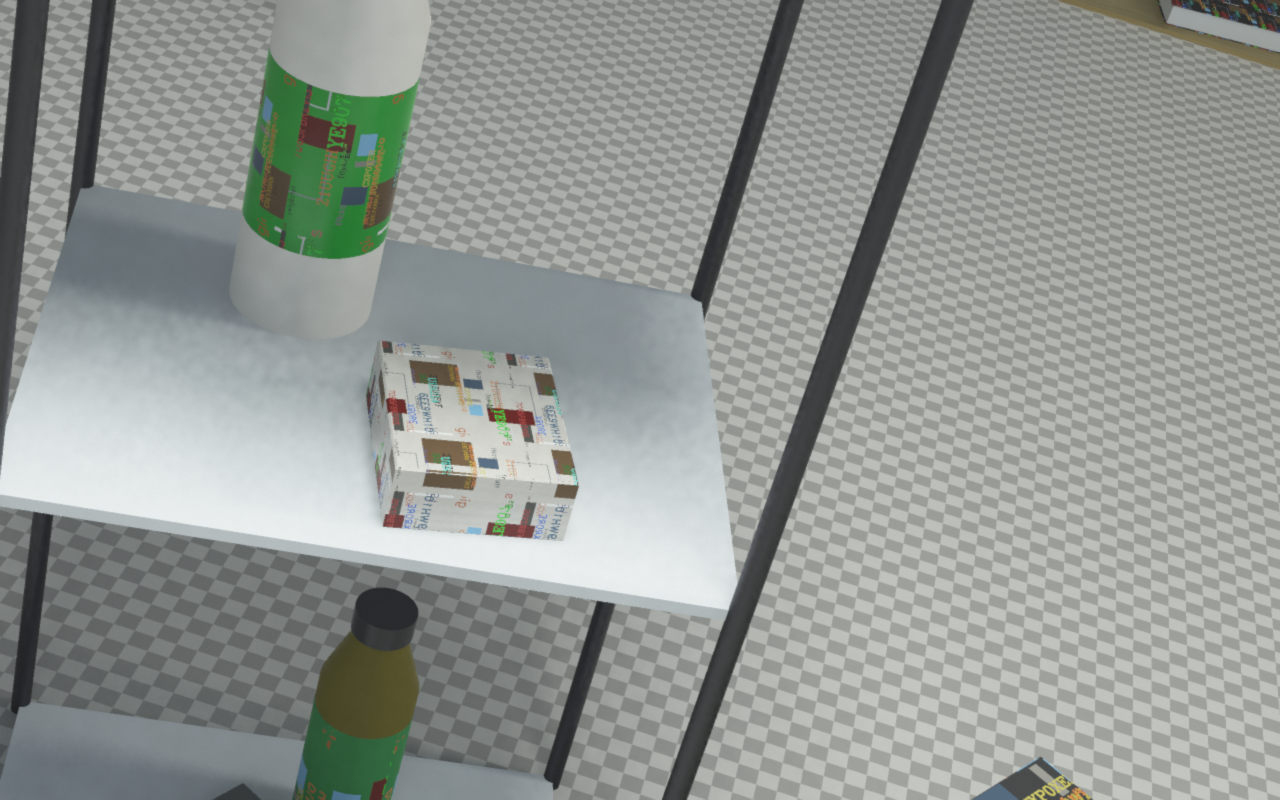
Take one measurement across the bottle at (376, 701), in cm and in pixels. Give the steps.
Actual size ≈ 4.6 cm
Edge pixels: (317, 688), (413, 710)
Size in pixels = √((413 − 317)² + (710 − 688)²) = 98 px
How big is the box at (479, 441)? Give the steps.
Actual size ≈ 7.7 cm
Edge pixels: (371, 433), (569, 448)
Size in pixels = √((569 − 371)² + (448 − 433)²) = 199 px
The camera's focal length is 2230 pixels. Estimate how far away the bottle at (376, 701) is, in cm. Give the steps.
Distance = focal length × actual size / size in pixels = 2230 × 4.6 / 98 = 104.7 cm
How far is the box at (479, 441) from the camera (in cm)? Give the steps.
Distance = focal length × actual size / size in pixels = 2230 × 7.7 / 199 = 86.3 cm
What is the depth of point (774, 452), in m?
1.508
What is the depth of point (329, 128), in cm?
86.3
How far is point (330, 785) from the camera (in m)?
1.076
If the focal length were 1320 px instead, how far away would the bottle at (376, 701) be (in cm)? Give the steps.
Distance = focal length × actual size / size in pixels = 1320 × 4.6 / 98 = 62.0 cm
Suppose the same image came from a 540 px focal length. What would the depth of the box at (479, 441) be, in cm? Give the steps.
Distance = focal length × actual size / size in pixels = 540 × 7.7 / 199 = 20.9 cm
